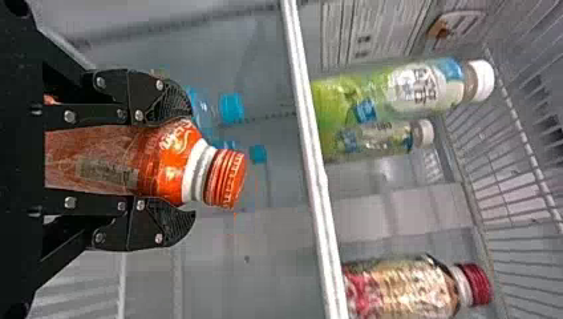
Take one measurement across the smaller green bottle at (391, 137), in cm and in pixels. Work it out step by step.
True span ≈ 14.6 cm
Endpoints: (336, 144), (433, 133)
Span in the image = √((433 - 336)² + (144 - 133)²) = 98 px
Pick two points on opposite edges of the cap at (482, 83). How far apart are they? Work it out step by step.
True span ≈ 4.0 cm
Endpoints: (481, 59), (484, 100)
Span in the image = √((484 - 481)² + (100 - 59)²) = 41 px
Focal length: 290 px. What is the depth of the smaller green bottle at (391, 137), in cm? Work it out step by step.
Distance from the camera = focal length × true span / span in the image = 290 × 14.6 / 98 = 43.2 cm
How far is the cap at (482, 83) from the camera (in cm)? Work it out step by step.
Distance from the camera = focal length × true span / span in the image = 290 × 4.0 / 41 = 28.3 cm
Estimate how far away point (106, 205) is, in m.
0.115
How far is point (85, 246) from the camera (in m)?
0.115
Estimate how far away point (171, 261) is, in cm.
55.2
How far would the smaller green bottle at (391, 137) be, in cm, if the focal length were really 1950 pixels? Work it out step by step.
Distance from the camera = focal length × true span / span in the image = 1950 × 14.6 / 98 = 290.5 cm
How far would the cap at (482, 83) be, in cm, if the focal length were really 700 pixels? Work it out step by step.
Distance from the camera = focal length × true span / span in the image = 700 × 4.0 / 41 = 68.3 cm
